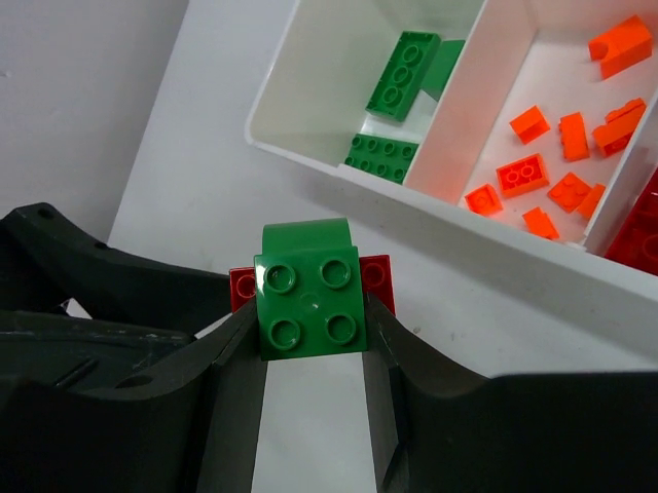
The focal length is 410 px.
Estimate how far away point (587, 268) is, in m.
0.128
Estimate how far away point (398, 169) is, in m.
0.276
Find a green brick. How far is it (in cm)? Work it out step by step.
Position in the image: (398, 86)
Edges: (384, 116), (424, 33)
Size in pixels = sqrt((424 - 384)^2 + (116 - 33)^2) = 92 px
Physical size ≈ 6.5 cm
Depth = focal length * physical size / size in pixels = 410 * 6.5 / 92 = 29.0 cm
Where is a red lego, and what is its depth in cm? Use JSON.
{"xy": [375, 267], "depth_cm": 14.9}
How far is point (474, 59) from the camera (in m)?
0.207
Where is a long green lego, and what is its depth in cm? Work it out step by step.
Position in the image: (309, 295)
Edges: (256, 293), (361, 284)
Size in pixels = sqrt((361 - 256)^2 + (293 - 284)^2) = 105 px
Physical size ≈ 3.2 cm
Depth = focal length * physical size / size in pixels = 410 * 3.2 / 105 = 12.5 cm
